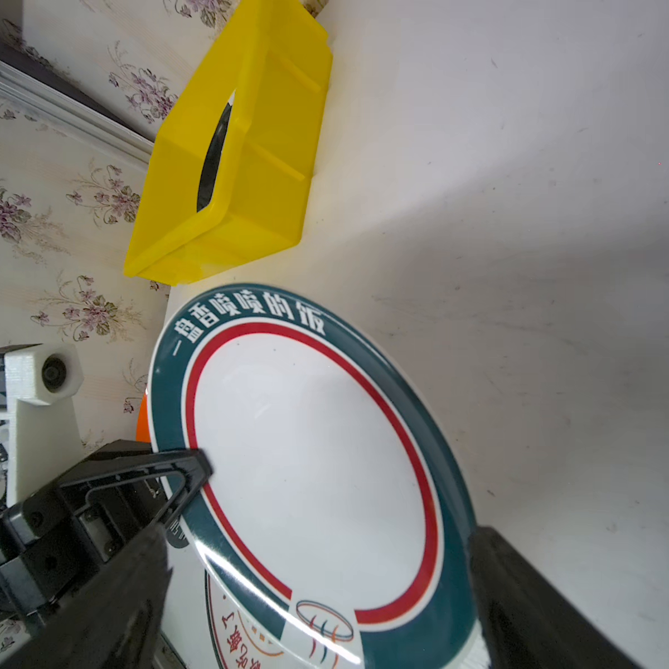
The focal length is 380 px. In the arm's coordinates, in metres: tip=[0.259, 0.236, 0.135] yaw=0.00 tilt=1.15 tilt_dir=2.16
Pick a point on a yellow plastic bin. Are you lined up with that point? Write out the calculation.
Yellow plastic bin: at (268, 61)
Spot straight below the gripper: (442, 532)
Gap right in the image ≈ -0.119 m
Gap up in the image ≈ 0.359 m
Image right, in the arm's axes = (cos(yaw), sin(yaw)) = (cos(0.00), sin(0.00)) = (1.000, 0.000)
Image up, in the arm's axes = (-sin(yaw), cos(yaw)) = (0.000, 1.000)
Move = gap right · image right + gap up · image up = -0.119 · (1.000, 0.000) + 0.359 · (0.000, 1.000) = (-0.119, 0.359) m
Target = tip + move = (0.259, 0.236) + (-0.119, 0.359) = (0.140, 0.595) m
Length of the move = √((-0.119)² + 0.359²) = 0.378 m
Lined up (within 0.02 m)? 0.378 ≥ 0.02, so no
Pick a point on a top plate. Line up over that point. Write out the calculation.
Top plate: at (331, 517)
Spot straight below the gripper: (442, 532)
Gap right in the image ≈ -0.058 m
Gap up in the image ≈ 0.004 m
Image right, in the arm's axes = (cos(yaw), sin(yaw)) = (cos(0.00), sin(0.00)) = (1.000, 0.000)
Image up, in the arm's axes = (-sin(yaw), cos(yaw)) = (0.000, 1.000)
Move = gap right · image right + gap up · image up = -0.058 · (1.000, 0.000) + 0.004 · (0.000, 1.000) = (-0.058, 0.004) m
Target = tip + move = (0.259, 0.236) + (-0.058, 0.004) = (0.201, 0.240) m
Length of the move = √((-0.058)² + 0.004²) = 0.058 m
Already lined up (within 0.02 m)? 0.058 ≥ 0.02, so no
